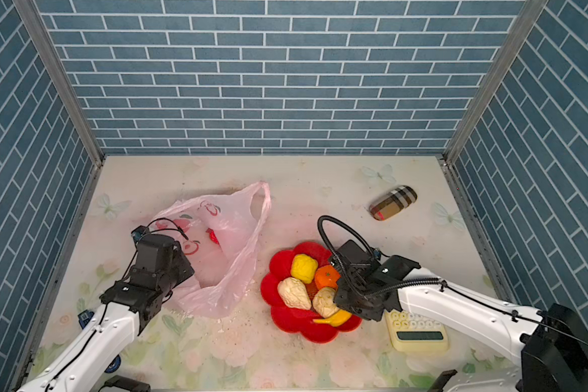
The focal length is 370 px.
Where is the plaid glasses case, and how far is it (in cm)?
(401, 196), 108.8 cm
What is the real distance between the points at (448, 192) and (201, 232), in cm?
77.3
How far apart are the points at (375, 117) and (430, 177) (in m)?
0.273
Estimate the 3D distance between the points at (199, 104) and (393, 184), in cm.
65.2
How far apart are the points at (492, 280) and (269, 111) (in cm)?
77.2
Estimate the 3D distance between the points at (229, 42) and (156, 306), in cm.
67.5
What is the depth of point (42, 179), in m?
0.955
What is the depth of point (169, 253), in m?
0.679
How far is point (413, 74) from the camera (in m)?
1.039
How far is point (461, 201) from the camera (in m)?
1.175
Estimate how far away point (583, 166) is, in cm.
76.3
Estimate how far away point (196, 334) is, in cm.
86.9
